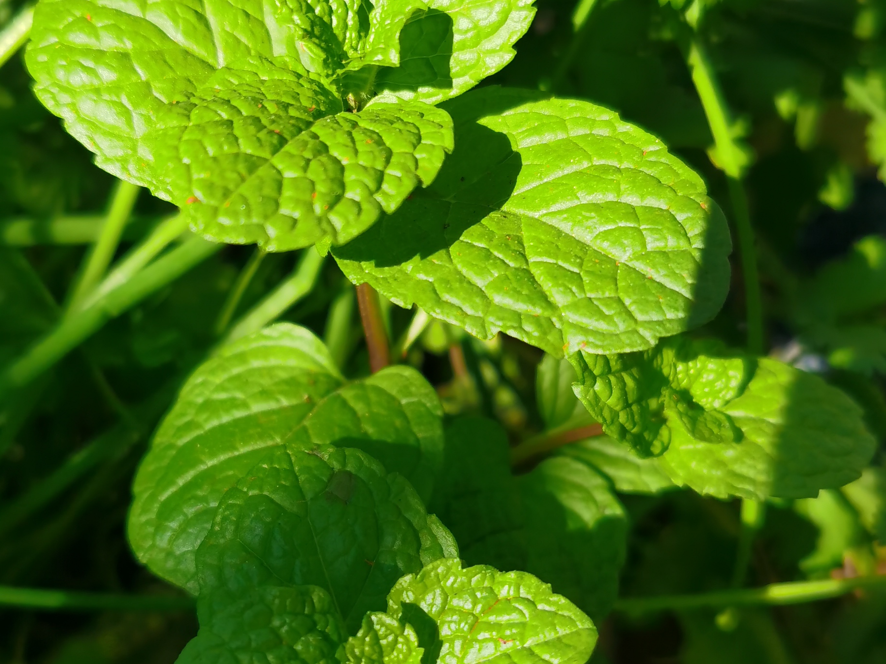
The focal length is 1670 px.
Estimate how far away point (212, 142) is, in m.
0.159
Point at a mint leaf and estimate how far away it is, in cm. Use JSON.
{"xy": [552, 231], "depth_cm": 17.0}
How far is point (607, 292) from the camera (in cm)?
16.5
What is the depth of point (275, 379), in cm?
19.0
